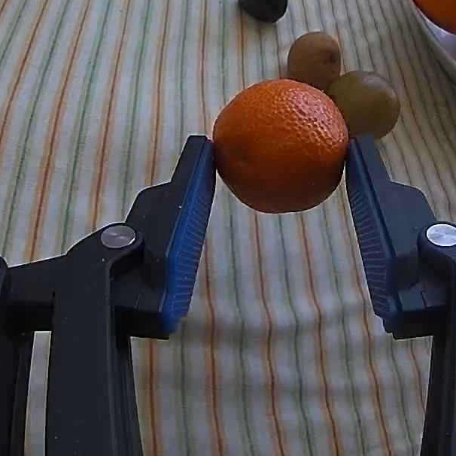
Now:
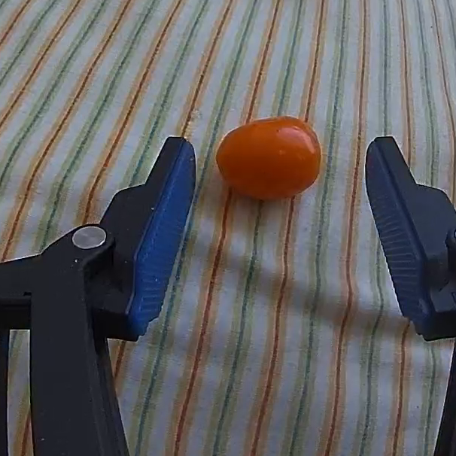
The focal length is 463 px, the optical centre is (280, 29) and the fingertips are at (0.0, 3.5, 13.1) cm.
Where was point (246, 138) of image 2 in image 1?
out of view
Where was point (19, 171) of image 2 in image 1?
out of view
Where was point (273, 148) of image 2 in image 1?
out of view
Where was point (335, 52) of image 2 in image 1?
[4, 41]
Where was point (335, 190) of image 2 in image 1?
out of view
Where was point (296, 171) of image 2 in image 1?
out of view
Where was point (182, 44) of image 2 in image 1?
out of view
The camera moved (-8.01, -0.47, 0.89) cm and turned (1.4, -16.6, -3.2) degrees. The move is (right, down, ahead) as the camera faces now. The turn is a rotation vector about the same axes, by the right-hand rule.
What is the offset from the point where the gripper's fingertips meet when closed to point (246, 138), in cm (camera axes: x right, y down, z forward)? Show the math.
Same point in image 1: out of view, so can't triangulate
Depth: about 12.1 cm
Right of the camera = (x - centre x) * depth / focal length = (246 - 280) * 12.1 / 463 = -0.9 cm
Down from the camera = (y - centre y) * depth / focal length = (138 - 29) * 12.1 / 463 = 2.8 cm
Offset = (right, down, depth) - fingertips = (-0.9, 2.8, 12.1) - (0.0, 3.5, 13.1) = (-0.9, -0.7, -1.0) cm
Is that point where the fingertips would close? yes
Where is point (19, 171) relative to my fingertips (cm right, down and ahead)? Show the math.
Same point in image 1: out of view, so can't triangulate
Depth: about 11.1 cm
Right of the camera: about -7.3 cm
Down from the camera: about 4.0 cm
Offset = (right, down, depth) - fingertips = (-7.3, 4.0, 11.1) - (0.0, 3.5, 13.1) = (-7.3, 0.5, -2.0) cm
Is that point where the fingertips would close? no
